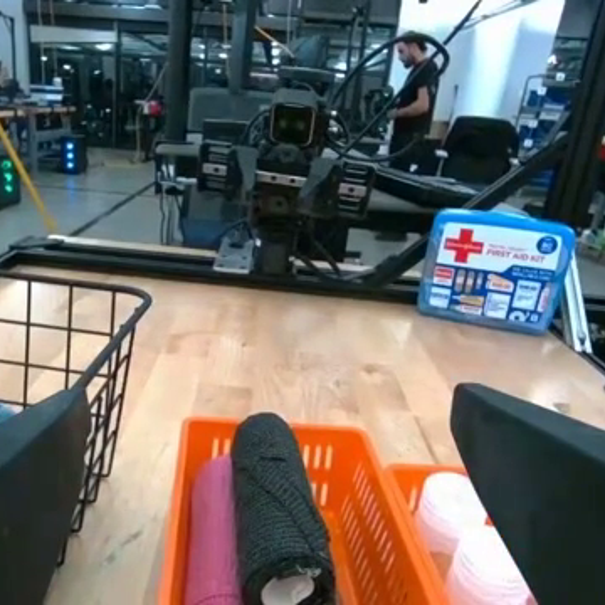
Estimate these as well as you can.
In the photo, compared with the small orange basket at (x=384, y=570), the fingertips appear higher.
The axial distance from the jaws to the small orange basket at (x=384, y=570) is 11 cm.
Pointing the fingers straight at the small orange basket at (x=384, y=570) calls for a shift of 7 cm right and 16 cm down.
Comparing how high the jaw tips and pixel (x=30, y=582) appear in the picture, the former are higher.
